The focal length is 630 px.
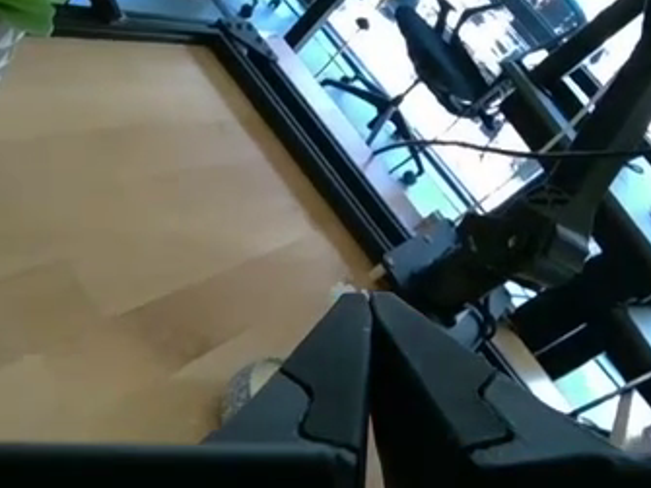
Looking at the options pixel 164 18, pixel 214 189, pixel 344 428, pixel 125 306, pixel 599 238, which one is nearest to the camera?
pixel 344 428

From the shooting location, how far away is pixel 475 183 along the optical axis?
3.035m

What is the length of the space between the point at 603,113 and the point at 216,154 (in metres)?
0.343

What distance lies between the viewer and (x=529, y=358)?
75.0 cm

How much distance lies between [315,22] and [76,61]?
6.009 feet

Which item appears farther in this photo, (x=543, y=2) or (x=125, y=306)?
(x=543, y=2)

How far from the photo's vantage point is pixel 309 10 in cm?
222.1

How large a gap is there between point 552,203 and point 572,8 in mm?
2789

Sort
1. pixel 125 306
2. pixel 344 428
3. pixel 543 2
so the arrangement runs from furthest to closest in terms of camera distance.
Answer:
pixel 543 2 > pixel 125 306 > pixel 344 428

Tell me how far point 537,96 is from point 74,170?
79.8 cm

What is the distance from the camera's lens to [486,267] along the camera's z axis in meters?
0.580

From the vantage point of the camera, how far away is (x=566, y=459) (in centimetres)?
4.1

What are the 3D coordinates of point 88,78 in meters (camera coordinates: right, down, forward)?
(-0.194, -0.135, 0.501)

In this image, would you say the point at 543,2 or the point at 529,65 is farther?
the point at 543,2

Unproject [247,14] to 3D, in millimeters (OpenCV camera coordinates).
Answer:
(-367, -1076, 2884)

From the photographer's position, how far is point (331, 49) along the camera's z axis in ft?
9.607

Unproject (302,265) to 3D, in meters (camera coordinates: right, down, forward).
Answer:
(-0.021, 0.018, 0.555)

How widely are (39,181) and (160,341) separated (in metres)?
0.132

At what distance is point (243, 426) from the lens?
0.205ft

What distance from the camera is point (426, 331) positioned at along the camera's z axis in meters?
0.089

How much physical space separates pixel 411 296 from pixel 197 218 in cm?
22.4

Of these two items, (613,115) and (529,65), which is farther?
(529,65)

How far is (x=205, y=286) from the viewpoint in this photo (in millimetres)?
456
